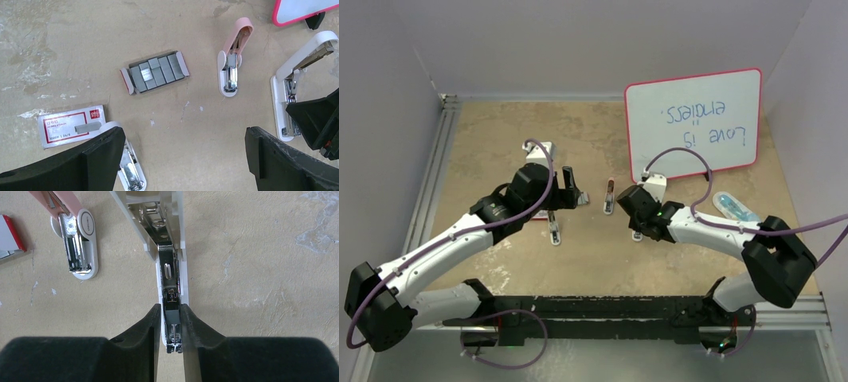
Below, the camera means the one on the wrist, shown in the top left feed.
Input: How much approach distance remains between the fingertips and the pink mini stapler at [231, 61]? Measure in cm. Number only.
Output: 17.4
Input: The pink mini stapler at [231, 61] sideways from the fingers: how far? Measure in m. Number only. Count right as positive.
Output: +0.053
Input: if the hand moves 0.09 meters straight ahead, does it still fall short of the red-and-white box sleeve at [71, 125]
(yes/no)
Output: no
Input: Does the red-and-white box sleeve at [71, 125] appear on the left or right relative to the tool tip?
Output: left
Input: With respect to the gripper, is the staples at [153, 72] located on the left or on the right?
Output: left
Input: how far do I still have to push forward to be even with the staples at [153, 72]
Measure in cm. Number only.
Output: 14.5
